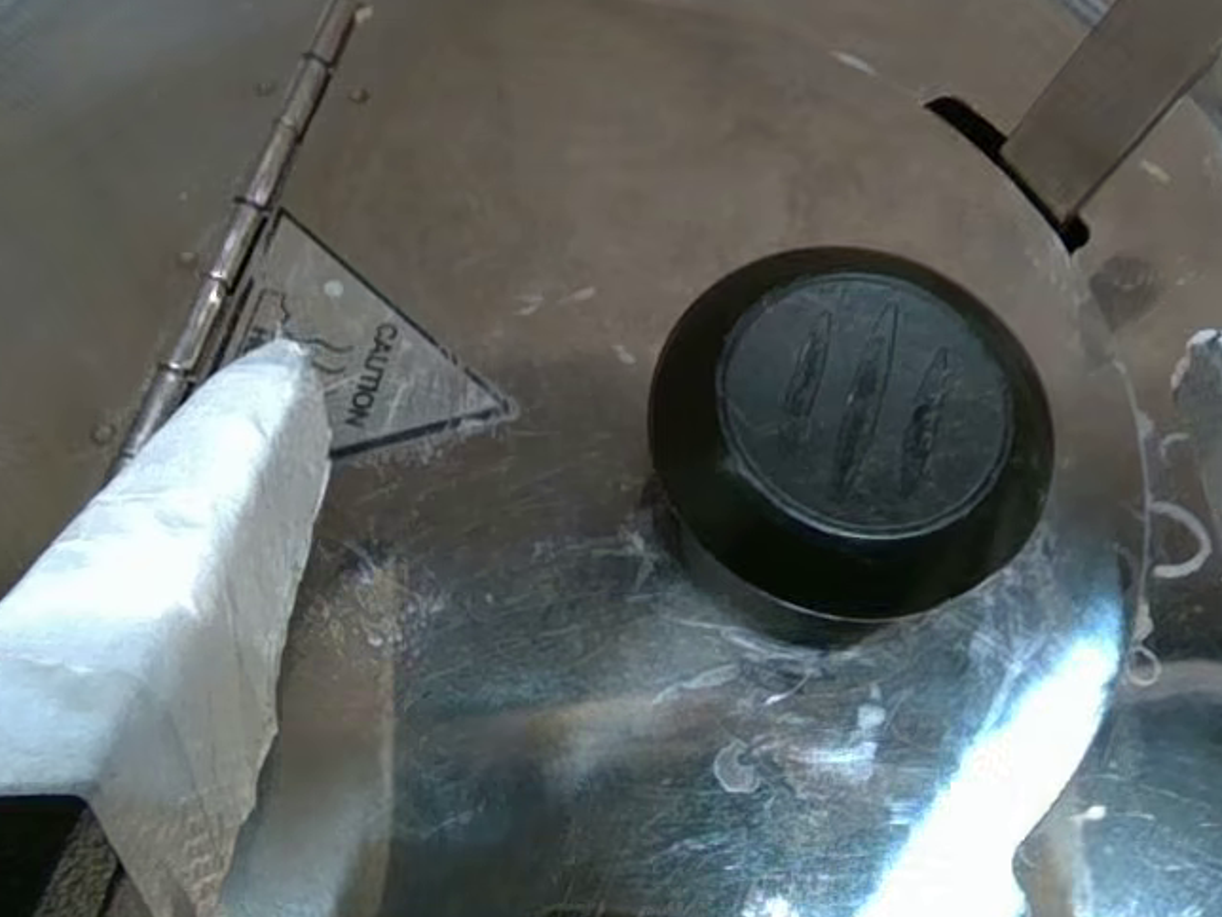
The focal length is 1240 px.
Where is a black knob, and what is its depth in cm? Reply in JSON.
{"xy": [845, 397], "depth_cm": 13.0}
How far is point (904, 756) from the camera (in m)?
0.136
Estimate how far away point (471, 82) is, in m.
0.171
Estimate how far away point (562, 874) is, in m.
0.129
